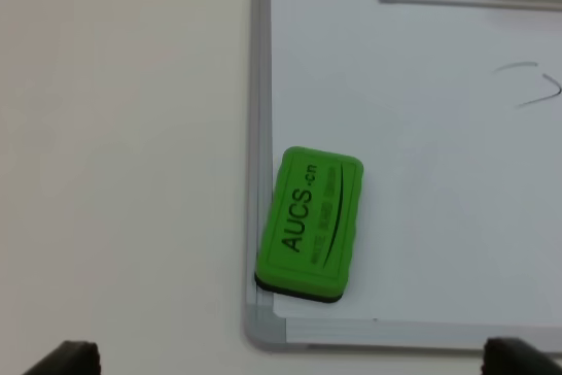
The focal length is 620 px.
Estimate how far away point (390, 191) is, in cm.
45.5
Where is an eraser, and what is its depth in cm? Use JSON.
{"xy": [310, 224], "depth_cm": 40.7}
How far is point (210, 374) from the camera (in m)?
0.369
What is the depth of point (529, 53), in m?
0.553
